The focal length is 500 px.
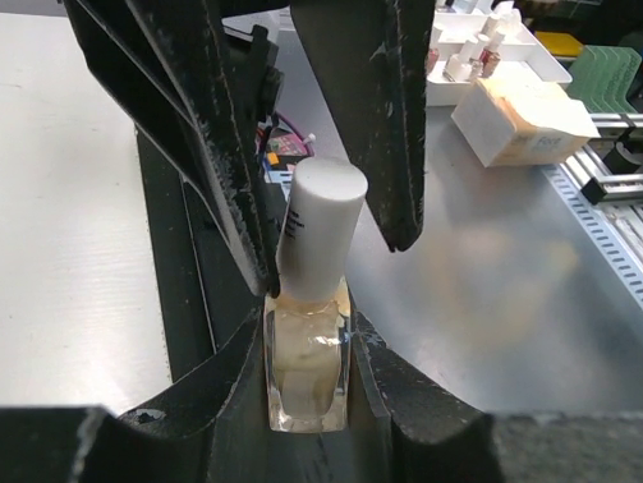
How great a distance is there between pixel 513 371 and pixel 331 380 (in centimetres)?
38.7

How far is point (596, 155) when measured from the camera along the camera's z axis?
2.402ft

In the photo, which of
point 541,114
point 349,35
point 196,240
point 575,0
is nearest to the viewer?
point 349,35

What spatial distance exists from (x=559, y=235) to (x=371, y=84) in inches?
21.86

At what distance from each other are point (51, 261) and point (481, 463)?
17.18 inches

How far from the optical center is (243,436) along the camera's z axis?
0.083 m

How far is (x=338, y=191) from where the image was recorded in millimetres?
103

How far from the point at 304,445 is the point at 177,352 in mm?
122

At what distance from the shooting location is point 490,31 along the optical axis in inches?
28.52

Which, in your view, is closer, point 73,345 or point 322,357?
point 322,357

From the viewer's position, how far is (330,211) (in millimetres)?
103

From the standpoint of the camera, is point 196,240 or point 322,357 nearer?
point 322,357

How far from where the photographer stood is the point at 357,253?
1.622 ft

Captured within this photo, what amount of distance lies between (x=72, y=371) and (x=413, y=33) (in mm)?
351

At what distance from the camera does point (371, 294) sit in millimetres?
468

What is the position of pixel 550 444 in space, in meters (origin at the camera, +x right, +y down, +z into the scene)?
(0.015, 0.013, 0.032)

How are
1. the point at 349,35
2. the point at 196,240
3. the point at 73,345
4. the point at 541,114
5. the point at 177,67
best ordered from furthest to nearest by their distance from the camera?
the point at 541,114 > the point at 196,240 > the point at 73,345 > the point at 349,35 > the point at 177,67

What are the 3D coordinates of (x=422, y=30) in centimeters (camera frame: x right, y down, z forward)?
(2.0, -4.3, 10.3)

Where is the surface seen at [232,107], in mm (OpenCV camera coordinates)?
(-17, -25, 94)

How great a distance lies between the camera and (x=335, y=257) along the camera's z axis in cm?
11.3

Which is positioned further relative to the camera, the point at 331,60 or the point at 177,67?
the point at 331,60

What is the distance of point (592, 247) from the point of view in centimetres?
59.9

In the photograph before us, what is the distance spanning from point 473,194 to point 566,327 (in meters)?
0.184
